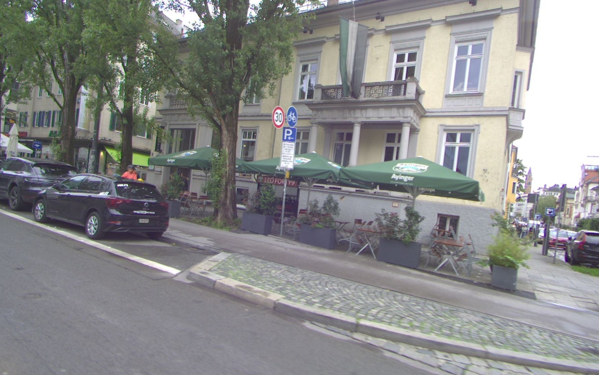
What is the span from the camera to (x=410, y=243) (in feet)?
27.2

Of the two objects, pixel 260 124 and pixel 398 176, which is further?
pixel 260 124

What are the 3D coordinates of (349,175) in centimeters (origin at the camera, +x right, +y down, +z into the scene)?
(137, -32, 922)

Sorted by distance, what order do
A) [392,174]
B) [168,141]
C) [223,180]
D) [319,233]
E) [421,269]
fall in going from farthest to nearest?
[168,141], [223,180], [319,233], [392,174], [421,269]

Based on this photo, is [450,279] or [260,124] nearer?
[450,279]

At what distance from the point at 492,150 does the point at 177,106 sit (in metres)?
18.5

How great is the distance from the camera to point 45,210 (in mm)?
8798

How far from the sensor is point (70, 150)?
19.9 meters

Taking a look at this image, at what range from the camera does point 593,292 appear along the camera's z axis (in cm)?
805

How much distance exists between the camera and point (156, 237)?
29.0 feet

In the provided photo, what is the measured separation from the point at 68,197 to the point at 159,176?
1500 centimetres

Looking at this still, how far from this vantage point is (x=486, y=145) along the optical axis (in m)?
13.7

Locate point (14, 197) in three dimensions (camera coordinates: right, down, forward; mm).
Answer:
(-8737, 302, 10524)

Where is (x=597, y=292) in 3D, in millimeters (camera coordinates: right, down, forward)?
(7425, 2501, 8091)

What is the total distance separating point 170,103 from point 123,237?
16.5m

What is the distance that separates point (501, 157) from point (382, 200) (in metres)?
4.98

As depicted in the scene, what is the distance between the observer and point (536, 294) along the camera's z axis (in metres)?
6.97

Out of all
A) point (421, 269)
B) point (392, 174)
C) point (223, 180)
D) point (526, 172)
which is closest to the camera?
point (421, 269)

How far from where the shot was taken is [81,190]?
321 inches

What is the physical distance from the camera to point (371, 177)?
29.1ft

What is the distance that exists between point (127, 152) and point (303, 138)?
886 centimetres

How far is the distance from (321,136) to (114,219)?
40.2 ft

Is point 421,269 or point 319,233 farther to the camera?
point 319,233
